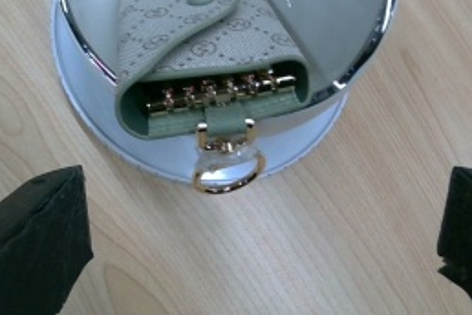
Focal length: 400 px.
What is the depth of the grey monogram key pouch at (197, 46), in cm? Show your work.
Physical size ≈ 5.7 cm
Endpoints: (119, 46), (295, 46)
Apparent size = 295 - 119 = 176 px
Distance = focal length * physical size / apparent size = 400 * 5.7 / 176 = 13.0 cm
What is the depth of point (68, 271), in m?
0.08
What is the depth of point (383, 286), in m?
0.23
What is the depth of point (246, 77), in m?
0.13
